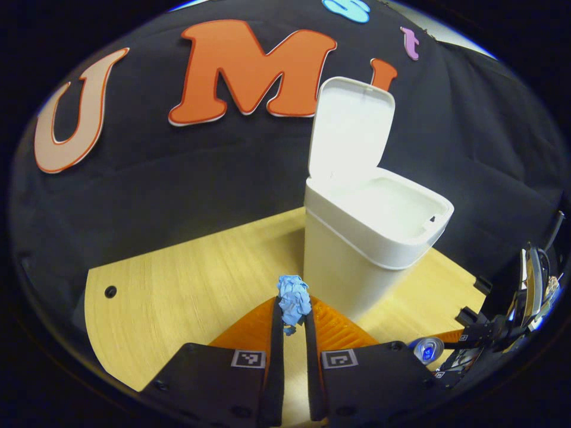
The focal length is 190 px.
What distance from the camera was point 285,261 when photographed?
486 millimetres

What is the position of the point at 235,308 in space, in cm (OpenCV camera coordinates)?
(-11.3, 23.5, 36.2)

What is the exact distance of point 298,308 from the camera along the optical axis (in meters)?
0.110

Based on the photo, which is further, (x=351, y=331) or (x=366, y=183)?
(x=366, y=183)

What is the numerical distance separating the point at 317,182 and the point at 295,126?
0.232 metres

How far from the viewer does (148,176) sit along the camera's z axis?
32.7 centimetres

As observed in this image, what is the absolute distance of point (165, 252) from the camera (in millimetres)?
464

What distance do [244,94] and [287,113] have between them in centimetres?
11.8

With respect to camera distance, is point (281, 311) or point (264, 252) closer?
point (281, 311)

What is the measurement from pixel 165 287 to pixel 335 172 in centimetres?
49.5

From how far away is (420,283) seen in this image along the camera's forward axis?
1.291 feet

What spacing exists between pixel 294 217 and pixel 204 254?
1.022 ft

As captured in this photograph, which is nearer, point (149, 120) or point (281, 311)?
point (281, 311)

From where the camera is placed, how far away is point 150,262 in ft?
1.408

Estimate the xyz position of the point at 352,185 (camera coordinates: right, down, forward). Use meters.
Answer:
(0.121, -0.059, 0.327)

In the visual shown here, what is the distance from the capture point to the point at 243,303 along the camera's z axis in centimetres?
37.4

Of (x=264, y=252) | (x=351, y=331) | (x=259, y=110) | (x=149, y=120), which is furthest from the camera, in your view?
(x=264, y=252)

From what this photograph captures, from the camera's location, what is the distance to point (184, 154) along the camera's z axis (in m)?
0.343

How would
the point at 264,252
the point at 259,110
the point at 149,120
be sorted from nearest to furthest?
1. the point at 149,120
2. the point at 259,110
3. the point at 264,252

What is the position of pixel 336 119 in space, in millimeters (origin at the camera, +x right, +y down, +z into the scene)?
(76, -164, 250)

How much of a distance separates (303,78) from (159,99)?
0.319 m

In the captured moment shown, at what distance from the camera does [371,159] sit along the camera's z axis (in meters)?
0.335

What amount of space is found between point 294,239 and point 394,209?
1.015ft
